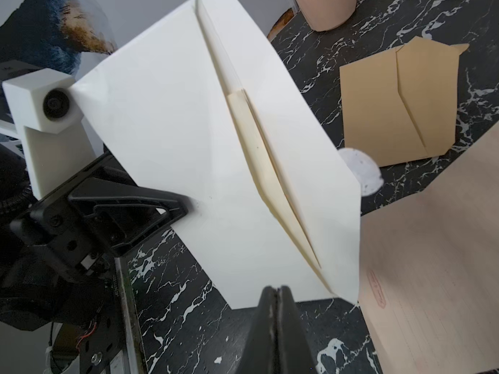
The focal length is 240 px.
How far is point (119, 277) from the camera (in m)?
0.41
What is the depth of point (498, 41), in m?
0.32
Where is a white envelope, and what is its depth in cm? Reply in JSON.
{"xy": [149, 98], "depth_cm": 14.1}
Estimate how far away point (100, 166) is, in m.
0.18
